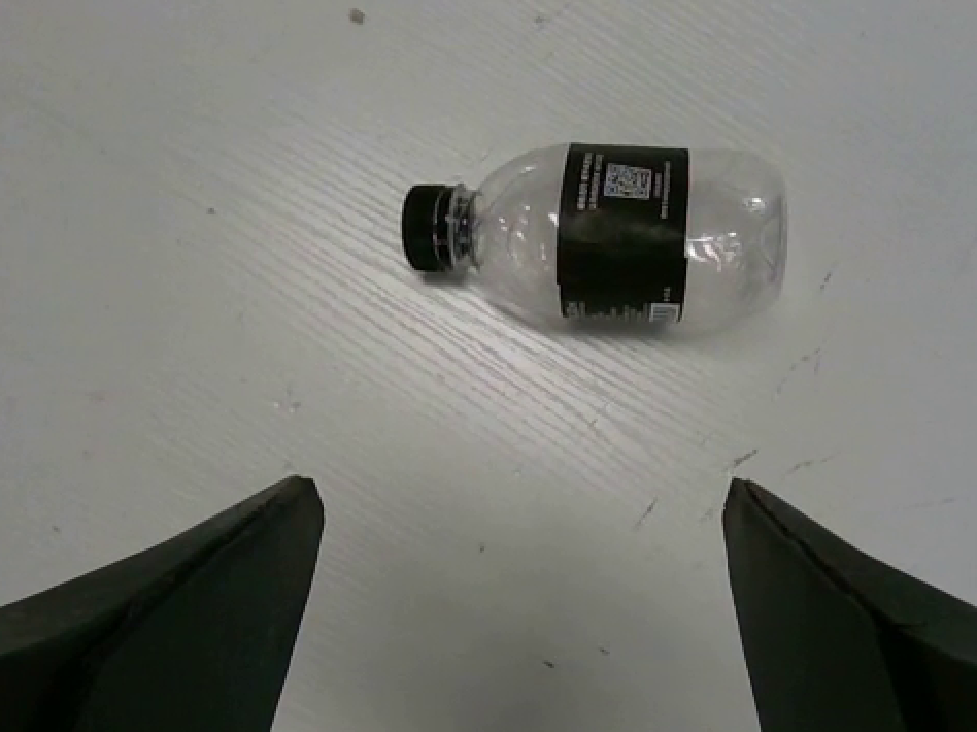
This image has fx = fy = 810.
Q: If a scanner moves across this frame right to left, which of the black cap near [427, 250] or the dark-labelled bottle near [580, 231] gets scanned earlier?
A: the dark-labelled bottle
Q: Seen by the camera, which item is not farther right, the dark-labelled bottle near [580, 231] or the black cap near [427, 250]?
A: the black cap
